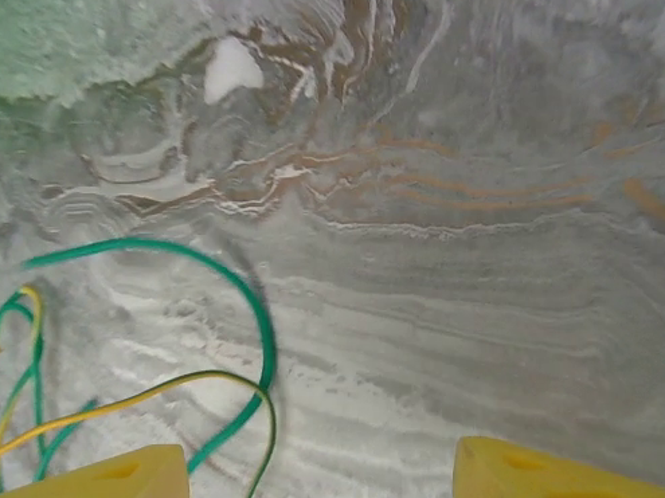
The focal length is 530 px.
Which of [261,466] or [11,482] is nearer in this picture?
[261,466]

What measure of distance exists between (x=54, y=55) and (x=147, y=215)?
0.08 m

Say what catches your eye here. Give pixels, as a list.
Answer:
- green cable (268, 332)

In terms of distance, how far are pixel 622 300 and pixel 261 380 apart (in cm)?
8.8

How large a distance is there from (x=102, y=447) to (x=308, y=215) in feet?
0.38

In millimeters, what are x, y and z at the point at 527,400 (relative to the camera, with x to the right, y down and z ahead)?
(39, 31, 106)

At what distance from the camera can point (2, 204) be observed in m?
0.21

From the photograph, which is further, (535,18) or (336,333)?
(336,333)

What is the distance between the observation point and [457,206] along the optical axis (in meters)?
0.12

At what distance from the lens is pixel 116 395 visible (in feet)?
0.57

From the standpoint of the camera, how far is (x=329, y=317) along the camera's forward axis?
0.13 metres

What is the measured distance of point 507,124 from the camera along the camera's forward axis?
11.0 cm

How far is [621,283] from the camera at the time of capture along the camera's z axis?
0.10m

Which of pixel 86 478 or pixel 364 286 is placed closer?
pixel 86 478

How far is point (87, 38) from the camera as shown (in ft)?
0.60

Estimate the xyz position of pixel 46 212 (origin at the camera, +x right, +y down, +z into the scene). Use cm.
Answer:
(-10.9, -1.4, 19.6)

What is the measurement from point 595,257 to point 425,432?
5.2 centimetres

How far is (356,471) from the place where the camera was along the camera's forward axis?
12.6 centimetres
